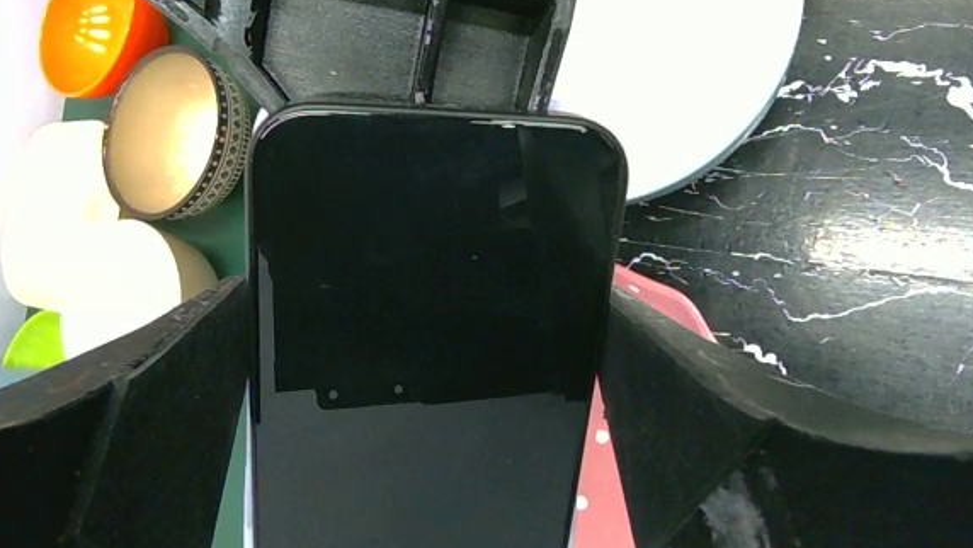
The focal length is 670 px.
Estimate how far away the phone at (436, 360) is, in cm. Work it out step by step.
Actual span ≈ 6.6 cm
Opposite edges: (254, 360), (596, 360)
Span in the image = 596 - 254 = 342 px
Depth = focal length * actual span / span in the image = 670 * 6.6 / 342 = 12.9 cm
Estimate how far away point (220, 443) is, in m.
0.116
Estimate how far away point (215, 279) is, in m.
0.428
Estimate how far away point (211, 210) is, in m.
0.460
